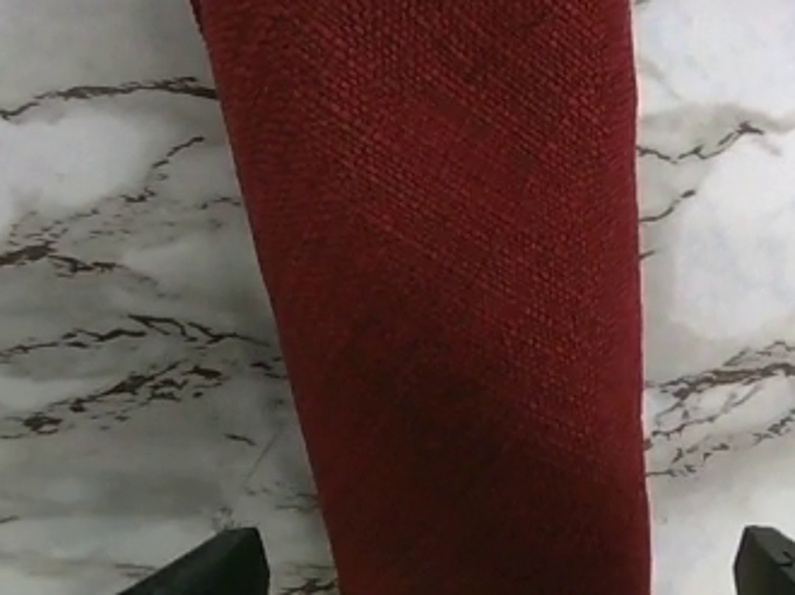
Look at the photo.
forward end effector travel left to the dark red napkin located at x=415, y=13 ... 2.1 cm
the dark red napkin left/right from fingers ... 0.7 cm left
